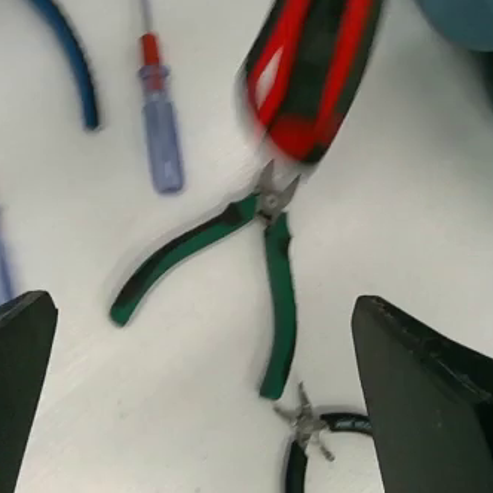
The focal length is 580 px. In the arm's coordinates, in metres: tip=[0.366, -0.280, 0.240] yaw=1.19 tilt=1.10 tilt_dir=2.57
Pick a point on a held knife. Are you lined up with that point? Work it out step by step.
Held knife: at (328, 9)
Where the gripper would land if lowered vertically: (90, 328)
Error right in the image ≈ 0.047 m
Error up in the image ≈ 0.103 m
Image right, in the arm's axes = (cos(yaw), sin(yaw)) = (cos(1.19), sin(1.19)) = (0.372, 0.928)
Image up, in the arm's axes = (-sin(yaw), cos(yaw)) = (-0.928, 0.372)
Move = error right * image right + error up * image up = 0.047 * (0.372, 0.928) + 0.103 * (-0.928, 0.372) = (-0.078, 0.082) m
New position = tip + move = (0.366, -0.280) + (-0.078, 0.082) = (0.288, -0.198) m
Length of the move = sqrt((-0.078)^2 + 0.082^2) = 0.113 m
Lined up (within 0.02 m)? 0.113 >= 0.02, so no
